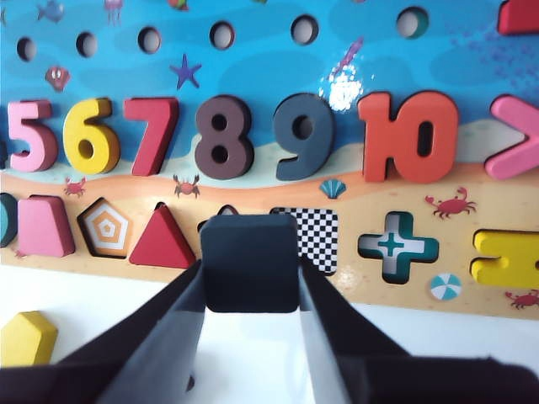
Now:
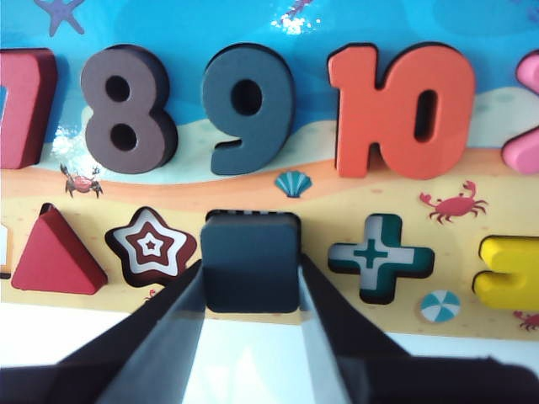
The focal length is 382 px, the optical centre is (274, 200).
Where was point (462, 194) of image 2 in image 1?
[457, 197]
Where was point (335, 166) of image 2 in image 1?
[363, 174]
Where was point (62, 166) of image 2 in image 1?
[175, 175]
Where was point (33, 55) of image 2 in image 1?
[166, 101]
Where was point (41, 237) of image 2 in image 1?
[154, 227]
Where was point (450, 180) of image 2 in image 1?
[447, 186]
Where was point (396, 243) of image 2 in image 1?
[409, 235]
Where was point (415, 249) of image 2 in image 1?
[425, 241]
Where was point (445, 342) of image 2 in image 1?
[452, 319]
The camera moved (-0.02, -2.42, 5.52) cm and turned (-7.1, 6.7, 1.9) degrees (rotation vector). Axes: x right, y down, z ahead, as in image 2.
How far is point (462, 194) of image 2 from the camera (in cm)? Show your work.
Same point in image 1: (457, 197)
Lens distortion: small
With the camera's turn undone = (457, 197) rotated by (7.1, -6.7, -1.9) degrees = (405, 145)
Shift in x = 405 - 462 = -57 px
Pixels from centre = 405 - 274 = 131 px
Depth = (focal length × move right - pixels from centre × move ahead) / shift = (382 × (-0.02) - 131 × 5.52) / (-57) = (-7.64 - 723.12) / (-57) = -730.76 / (-57) = 12.8 cm
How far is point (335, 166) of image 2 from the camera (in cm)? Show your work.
Same point in image 1: (363, 174)
Lens distortion: small
With the camera's turn undone = (363, 174) rotated by (7.1, -6.7, -1.9) degrees = (316, 125)
Shift in y = 125 - 166 = -41 px
Pixels from centre = 125 - 200 = -75 px
Depth = (focal length × move down - pixels from centre × move ahead) / shift = (382 × (-2.42) - (-75) × 5.52) / (-41) = (-924.44 - (-414)) / (-41) = -510.44 / (-41) = 12.4 cm
